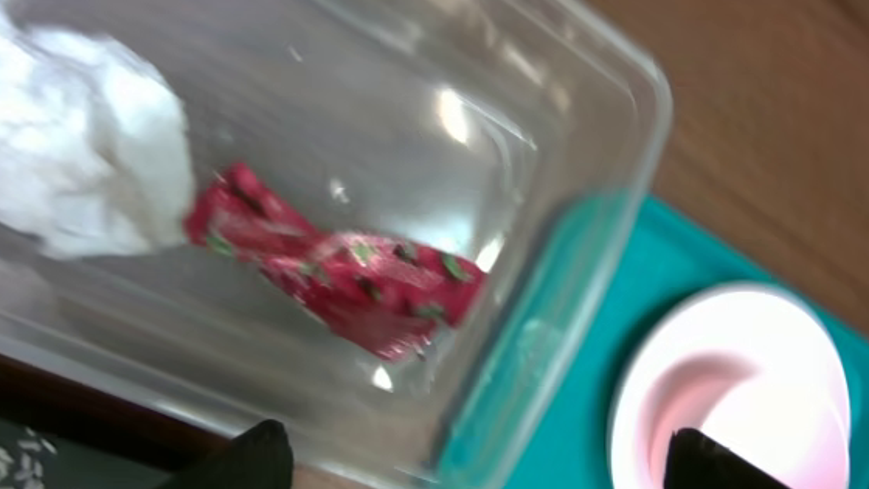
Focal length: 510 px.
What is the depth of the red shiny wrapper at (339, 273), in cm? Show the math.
True span ≈ 12.7 cm
Edges: (192, 211), (458, 323)
Span in the image = √((458 - 192)² + (323 - 211)²) = 289 px
Distance = focal length · true span / span in the image = 510 · 12.7 / 289 = 22.4 cm
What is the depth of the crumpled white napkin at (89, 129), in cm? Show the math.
True span ≈ 9.1 cm
Edges: (89, 38), (89, 255)
Span in the image = 255 - 38 = 217 px
Distance = focal length · true span / span in the image = 510 · 9.1 / 217 = 21.4 cm
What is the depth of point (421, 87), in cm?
27.0
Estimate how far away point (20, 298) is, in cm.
22.1
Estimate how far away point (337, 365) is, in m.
0.262
